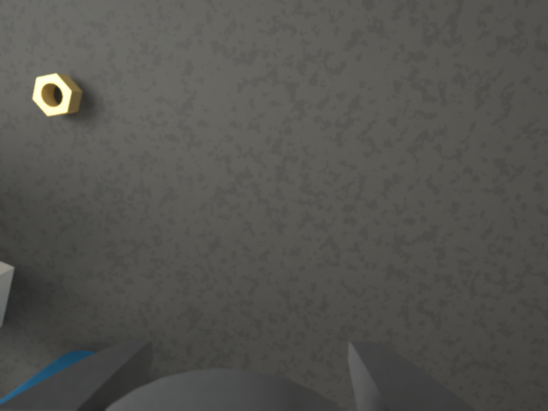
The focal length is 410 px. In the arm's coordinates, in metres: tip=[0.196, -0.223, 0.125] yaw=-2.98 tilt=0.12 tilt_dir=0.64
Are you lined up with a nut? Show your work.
Nut: at (48, 97)
Where the gripper would land: (280, 251)
Offset right in the image ≈ -0.124 m
Offset up in the image ≈ 0.085 m
Image right, in the arm's axes = (cos(yaw), sin(yaw)) = (cos(-2.98), sin(-2.98)) = (-0.987, -0.161)
Image up, in the arm's axes = (-sin(yaw), cos(yaw)) = (0.161, -0.987)
Move = offset right × image right + offset up × image up = -0.124 × (-0.987, -0.161) + 0.085 × (0.161, -0.987) = (0.136, -0.064) m
Goal = tip + move = (0.196, -0.223) + (0.136, -0.064) = (0.332, -0.287) m
Length of the move = √(0.136² + (-0.064)²) = 0.150 m
Lined up (within 0.02 m)? 0.150 ≥ 0.02, so no
